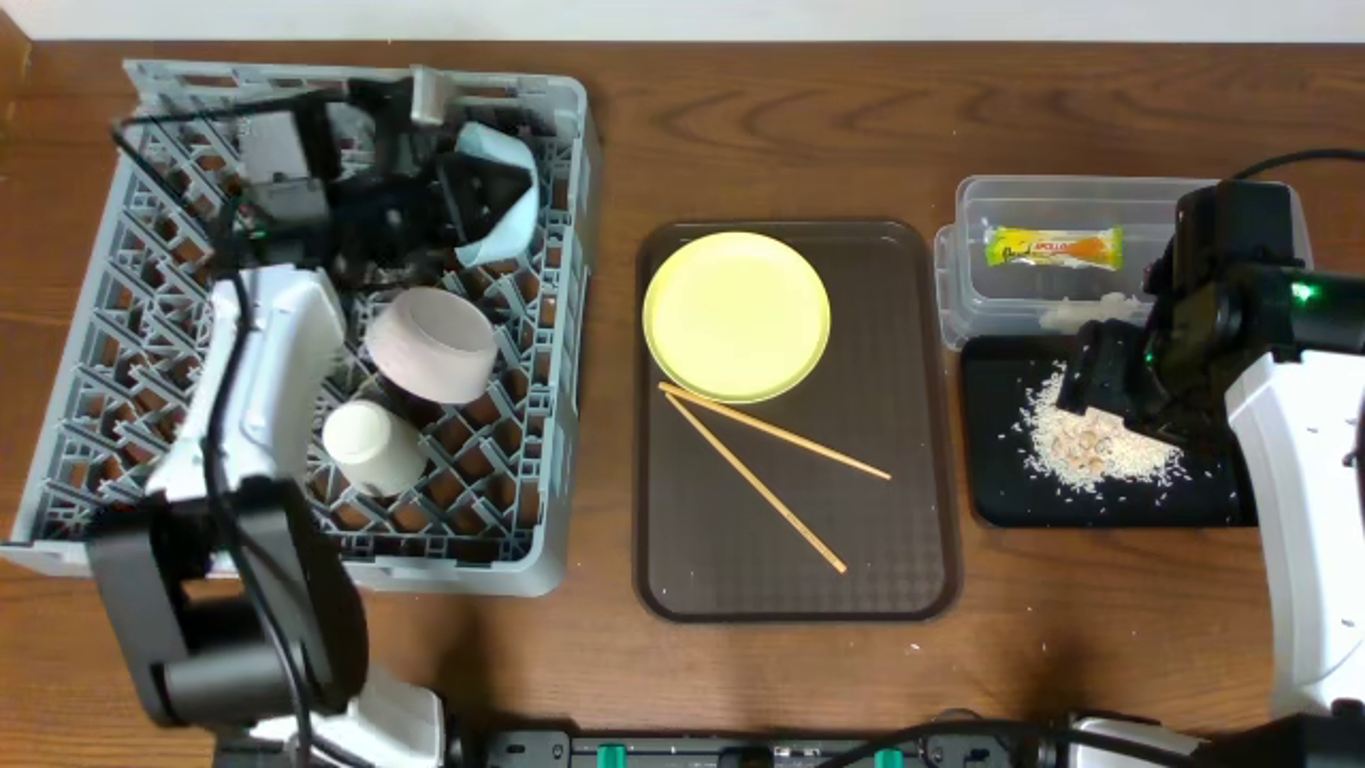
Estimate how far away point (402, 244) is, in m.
0.701
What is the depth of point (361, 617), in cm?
51.2
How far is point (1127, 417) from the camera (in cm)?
66.8
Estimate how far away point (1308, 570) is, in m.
0.439
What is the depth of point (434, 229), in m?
0.714
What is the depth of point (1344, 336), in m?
0.483
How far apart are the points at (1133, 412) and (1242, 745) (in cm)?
28.1
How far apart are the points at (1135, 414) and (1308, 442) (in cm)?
21.0
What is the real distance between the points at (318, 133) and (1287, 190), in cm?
59.8
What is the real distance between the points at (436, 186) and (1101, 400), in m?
0.492
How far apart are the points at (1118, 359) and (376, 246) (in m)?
0.525
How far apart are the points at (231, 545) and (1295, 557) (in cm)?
50.1
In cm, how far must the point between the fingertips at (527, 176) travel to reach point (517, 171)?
1.6
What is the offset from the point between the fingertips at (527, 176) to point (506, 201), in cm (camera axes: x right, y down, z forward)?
-1.3, 2.5, -2.3
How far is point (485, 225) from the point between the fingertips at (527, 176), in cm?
7.1
